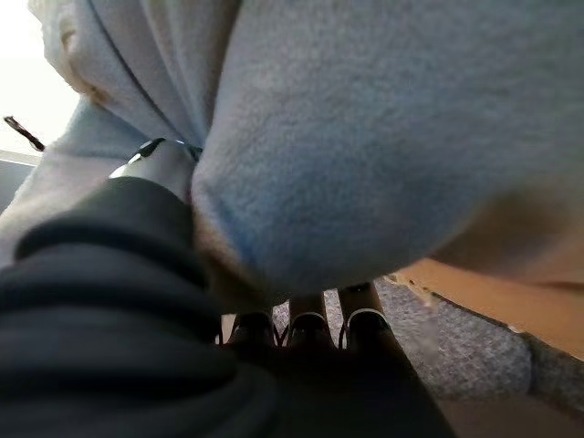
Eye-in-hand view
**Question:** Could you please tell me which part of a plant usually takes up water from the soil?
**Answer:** The roots usually take up water from the soil.

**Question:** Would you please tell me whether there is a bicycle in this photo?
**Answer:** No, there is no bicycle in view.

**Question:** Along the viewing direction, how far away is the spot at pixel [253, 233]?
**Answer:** ~0.074 m

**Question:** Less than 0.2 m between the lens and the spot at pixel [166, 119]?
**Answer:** Yes

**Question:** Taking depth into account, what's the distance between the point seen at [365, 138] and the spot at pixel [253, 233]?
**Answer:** ~0.035 m

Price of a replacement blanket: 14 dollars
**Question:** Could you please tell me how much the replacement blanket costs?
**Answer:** 14 dollars

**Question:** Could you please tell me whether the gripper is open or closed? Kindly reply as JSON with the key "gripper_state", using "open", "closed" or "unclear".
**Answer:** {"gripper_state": "unclear"}

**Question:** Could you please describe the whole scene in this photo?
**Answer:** A large piece of soft, pale blue-grey fabric fills much of the view, close to the camera. Dark gripper parts, including a ribbed black piece, are in the foreground at the lower left and bottom. Behind them are a speckled grey surface and an orange-brown area on the right, with a bright white area at the top left.

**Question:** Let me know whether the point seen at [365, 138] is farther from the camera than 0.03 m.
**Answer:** Yes

